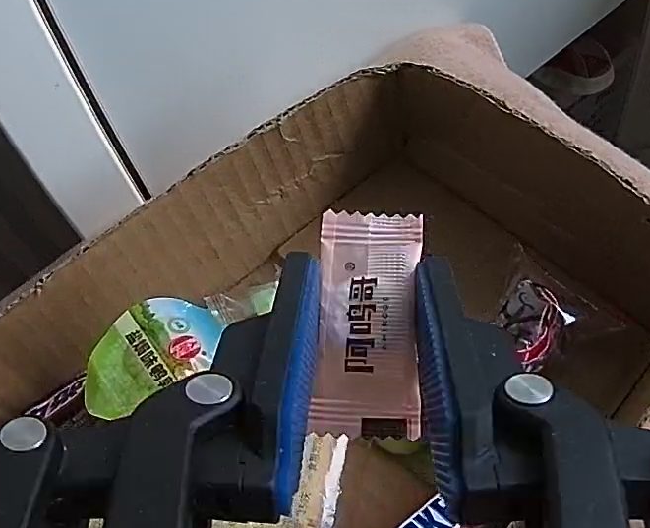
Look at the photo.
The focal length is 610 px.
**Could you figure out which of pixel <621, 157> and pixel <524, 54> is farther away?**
Pixel <524, 54>

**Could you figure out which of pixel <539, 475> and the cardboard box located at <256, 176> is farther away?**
The cardboard box located at <256, 176>

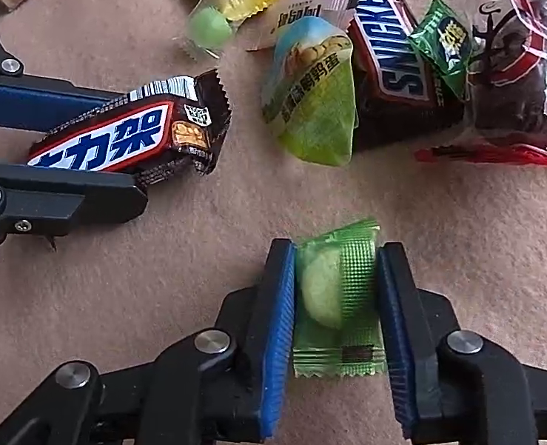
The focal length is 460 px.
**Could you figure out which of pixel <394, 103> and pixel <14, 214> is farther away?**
Pixel <394, 103>

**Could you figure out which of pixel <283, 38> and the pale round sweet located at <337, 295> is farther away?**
Pixel <283, 38>

